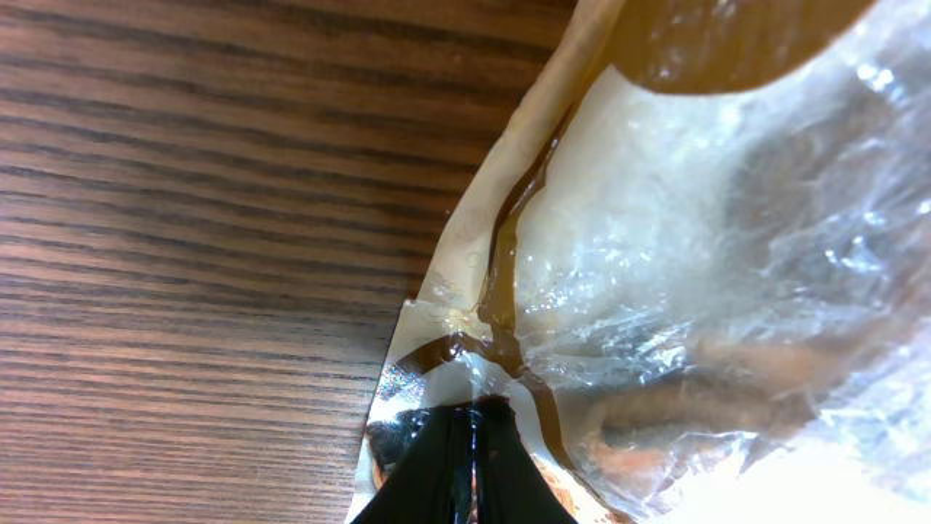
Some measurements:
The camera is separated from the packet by 7.8 cm.
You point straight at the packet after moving 3.5 cm to the right and 3.4 cm up.
